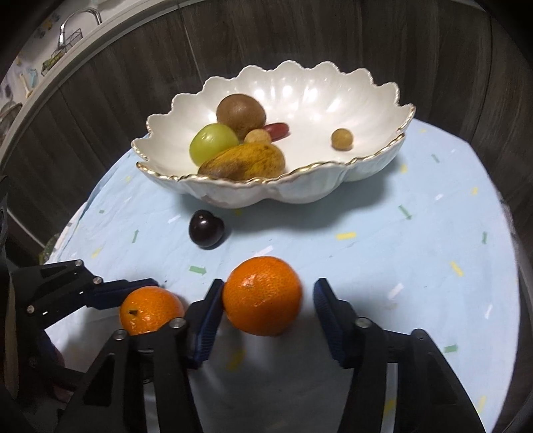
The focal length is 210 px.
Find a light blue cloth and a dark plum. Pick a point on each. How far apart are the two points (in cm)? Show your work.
Light blue cloth: pixel (413, 242), depth ≈ 12.7 cm
Dark plum: pixel (206, 229), depth ≈ 14.4 cm
Offset in the image plane ≈ 15.5 cm
Depth offset = 14.4 - 12.7 = 1.7 cm
Distance = √(offset in the image plane² + depth offset²) = √(15.5² + 1.7²) = 15.6 cm
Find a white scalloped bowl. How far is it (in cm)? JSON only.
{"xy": [319, 100], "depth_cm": 23.8}
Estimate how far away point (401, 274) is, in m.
0.117
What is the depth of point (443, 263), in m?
0.111
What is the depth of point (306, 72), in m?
0.235
